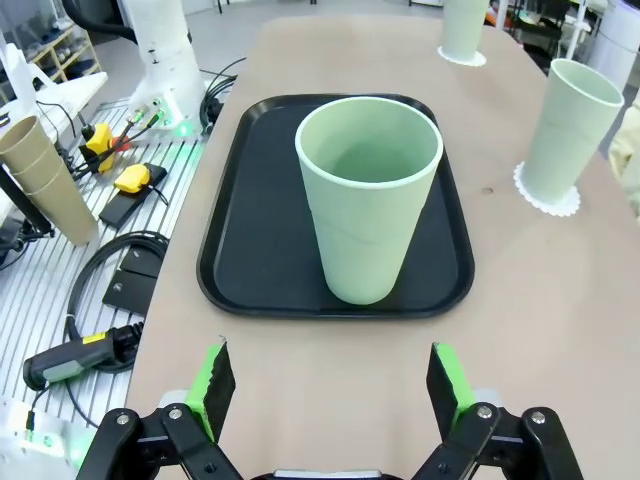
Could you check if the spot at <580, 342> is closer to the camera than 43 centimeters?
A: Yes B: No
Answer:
A
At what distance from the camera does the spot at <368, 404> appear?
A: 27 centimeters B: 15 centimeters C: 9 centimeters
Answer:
A
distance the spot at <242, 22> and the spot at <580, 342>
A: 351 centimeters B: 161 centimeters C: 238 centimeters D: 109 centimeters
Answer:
A
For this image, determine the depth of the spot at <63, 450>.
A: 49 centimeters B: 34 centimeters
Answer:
B
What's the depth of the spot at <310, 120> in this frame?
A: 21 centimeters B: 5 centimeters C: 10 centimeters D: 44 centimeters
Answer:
A
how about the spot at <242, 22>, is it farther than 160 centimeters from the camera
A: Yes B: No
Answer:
A
